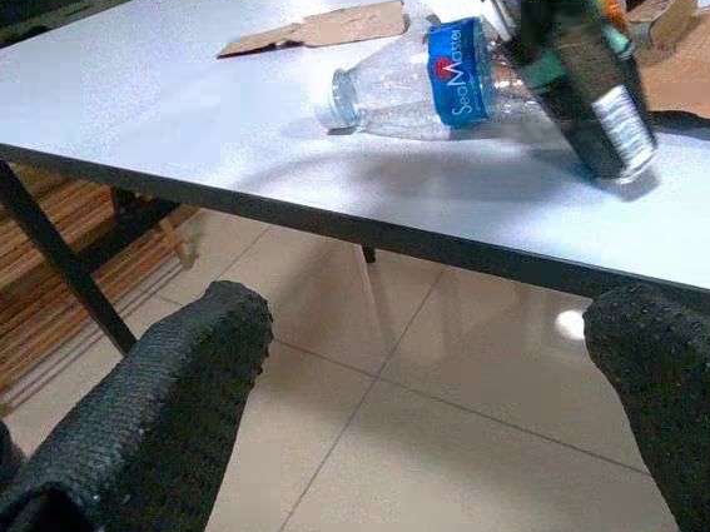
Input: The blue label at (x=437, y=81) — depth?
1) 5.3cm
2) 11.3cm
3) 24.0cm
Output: 3
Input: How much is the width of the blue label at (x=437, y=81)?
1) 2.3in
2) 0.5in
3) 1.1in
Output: 3
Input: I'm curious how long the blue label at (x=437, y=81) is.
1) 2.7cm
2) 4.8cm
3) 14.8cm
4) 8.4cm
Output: 2
